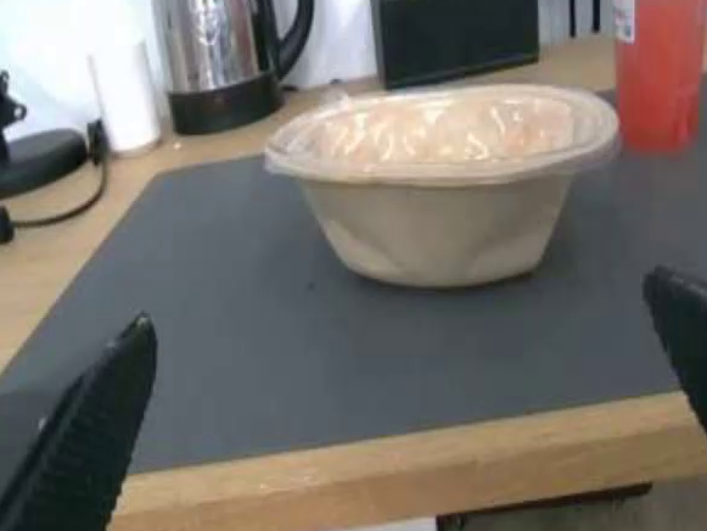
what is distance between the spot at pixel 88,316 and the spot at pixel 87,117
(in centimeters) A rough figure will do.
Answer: 56cm
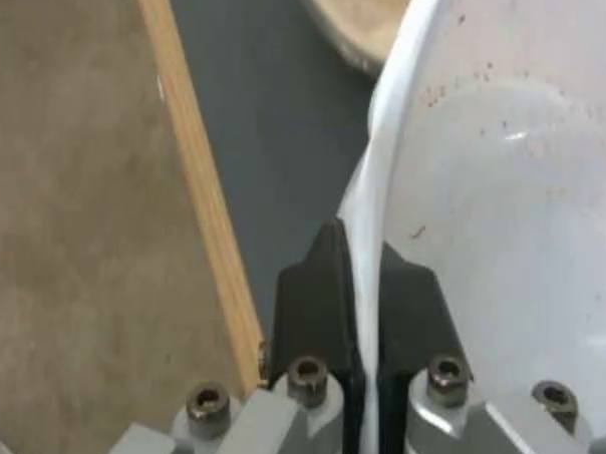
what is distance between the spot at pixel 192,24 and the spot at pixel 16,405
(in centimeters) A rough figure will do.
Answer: 89cm
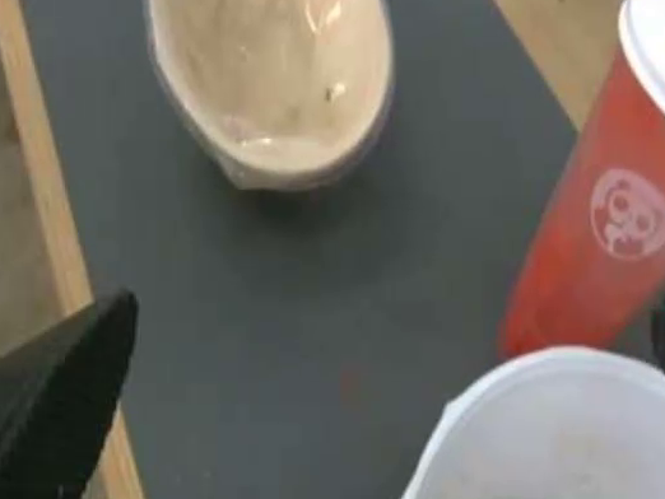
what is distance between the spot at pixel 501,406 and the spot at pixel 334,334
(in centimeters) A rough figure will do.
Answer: 12cm
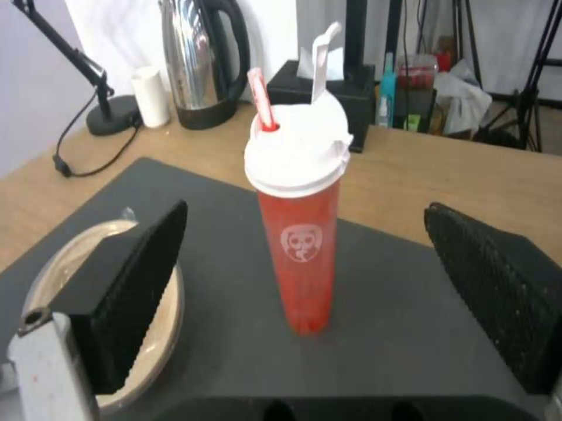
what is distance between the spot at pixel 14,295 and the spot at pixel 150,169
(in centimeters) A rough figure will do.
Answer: 27cm
